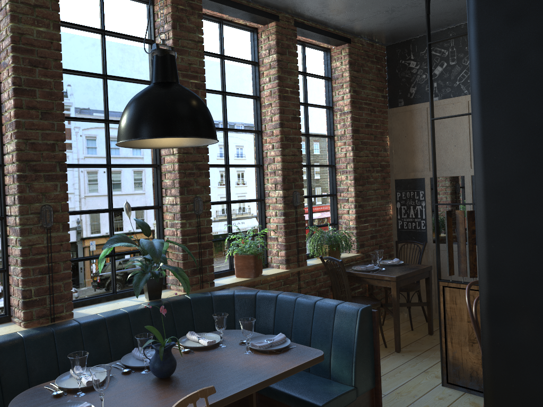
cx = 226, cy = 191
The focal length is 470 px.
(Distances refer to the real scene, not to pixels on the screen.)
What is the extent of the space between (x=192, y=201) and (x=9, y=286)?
1.44 meters

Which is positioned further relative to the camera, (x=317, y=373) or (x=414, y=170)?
(x=414, y=170)

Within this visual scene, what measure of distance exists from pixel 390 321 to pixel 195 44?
380 centimetres

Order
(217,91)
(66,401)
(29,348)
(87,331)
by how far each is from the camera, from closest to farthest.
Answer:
1. (66,401)
2. (29,348)
3. (87,331)
4. (217,91)

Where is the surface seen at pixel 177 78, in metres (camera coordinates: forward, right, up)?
(2.39, -0.25, 0.58)

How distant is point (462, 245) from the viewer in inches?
138

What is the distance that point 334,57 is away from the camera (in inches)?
214

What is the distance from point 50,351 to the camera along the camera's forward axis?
2.76 metres

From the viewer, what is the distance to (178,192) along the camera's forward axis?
3677mm

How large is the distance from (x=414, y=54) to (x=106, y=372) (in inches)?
200

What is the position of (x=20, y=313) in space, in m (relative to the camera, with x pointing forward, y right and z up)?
(2.90, -1.28, -0.76)

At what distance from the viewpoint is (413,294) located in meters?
5.11

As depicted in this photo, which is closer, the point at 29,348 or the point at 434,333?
the point at 29,348

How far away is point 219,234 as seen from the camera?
4.31 m

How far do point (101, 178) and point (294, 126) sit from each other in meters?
2.01

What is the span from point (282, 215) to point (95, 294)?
6.22ft

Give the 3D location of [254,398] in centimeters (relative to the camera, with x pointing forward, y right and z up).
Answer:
(259, 16, -115)

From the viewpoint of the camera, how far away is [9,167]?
2957 mm

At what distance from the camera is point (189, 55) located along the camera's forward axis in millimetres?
3779

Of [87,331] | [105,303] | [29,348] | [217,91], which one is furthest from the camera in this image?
[217,91]

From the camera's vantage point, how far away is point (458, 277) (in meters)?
5.25

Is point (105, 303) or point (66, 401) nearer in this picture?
point (66, 401)

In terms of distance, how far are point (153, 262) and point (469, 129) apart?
3760 millimetres
